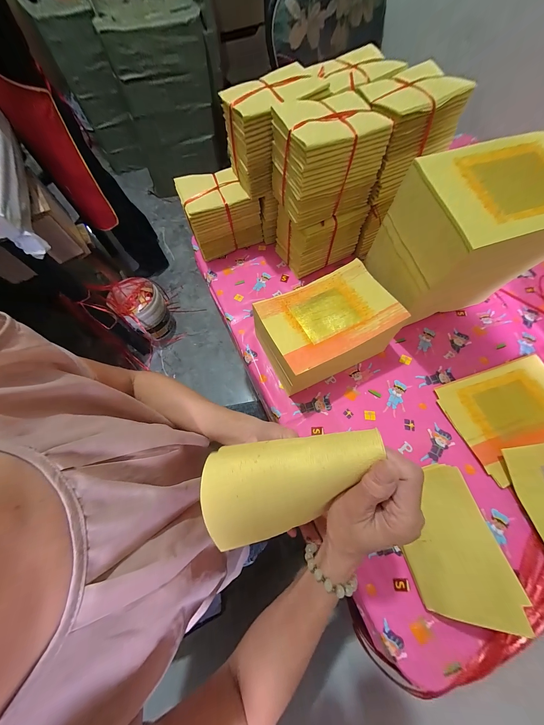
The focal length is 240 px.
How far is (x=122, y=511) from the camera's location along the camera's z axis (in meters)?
0.187

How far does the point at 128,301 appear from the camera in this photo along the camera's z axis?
129.2cm

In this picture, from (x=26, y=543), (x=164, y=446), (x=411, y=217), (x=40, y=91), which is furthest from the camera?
(x=40, y=91)

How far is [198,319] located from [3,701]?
1446 millimetres

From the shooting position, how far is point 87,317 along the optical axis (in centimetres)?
95.0

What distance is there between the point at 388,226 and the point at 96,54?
220.1cm

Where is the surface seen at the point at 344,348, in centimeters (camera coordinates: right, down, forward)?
(12.3, -2.3, 40.2)

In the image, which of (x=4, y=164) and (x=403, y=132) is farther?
(x=4, y=164)

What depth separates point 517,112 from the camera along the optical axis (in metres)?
0.596

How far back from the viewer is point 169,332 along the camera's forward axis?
4.567 ft

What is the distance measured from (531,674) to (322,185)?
2.418 feet

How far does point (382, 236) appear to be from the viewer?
440mm

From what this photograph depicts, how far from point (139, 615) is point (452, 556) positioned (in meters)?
0.375

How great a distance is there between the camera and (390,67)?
427mm

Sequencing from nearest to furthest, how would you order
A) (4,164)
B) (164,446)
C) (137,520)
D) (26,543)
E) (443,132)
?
(26,543), (137,520), (164,446), (443,132), (4,164)

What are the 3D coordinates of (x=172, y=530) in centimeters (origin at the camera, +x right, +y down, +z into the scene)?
(-9.4, 15.9, 22.4)

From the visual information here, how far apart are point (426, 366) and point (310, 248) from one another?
0.349m

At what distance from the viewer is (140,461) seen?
230 millimetres

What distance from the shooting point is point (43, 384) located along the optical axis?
7.96 inches

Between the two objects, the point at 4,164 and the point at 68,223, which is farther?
the point at 68,223

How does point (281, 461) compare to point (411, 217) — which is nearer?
point (281, 461)

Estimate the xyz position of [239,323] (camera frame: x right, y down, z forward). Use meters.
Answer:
(-0.074, -0.090, 0.554)

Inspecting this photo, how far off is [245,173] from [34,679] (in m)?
0.649
